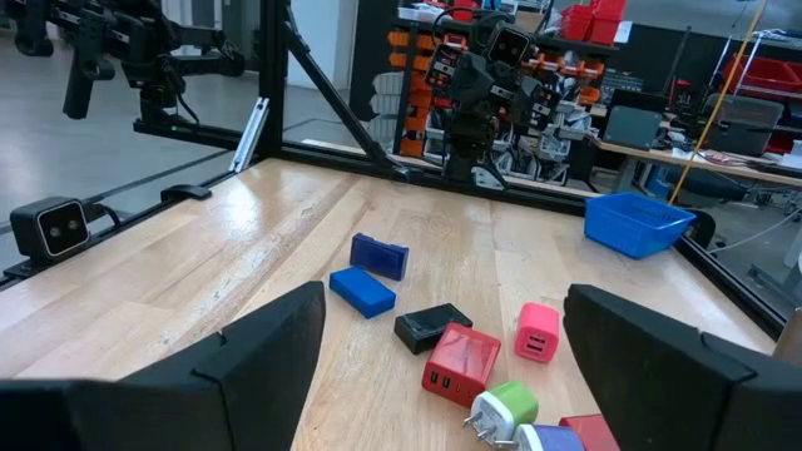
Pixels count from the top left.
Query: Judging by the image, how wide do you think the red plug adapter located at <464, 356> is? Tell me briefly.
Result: Somewhere near 1.7 in.
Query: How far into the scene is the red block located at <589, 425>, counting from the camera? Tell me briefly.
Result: The camera is 10.2 in from the red block located at <589, 425>.
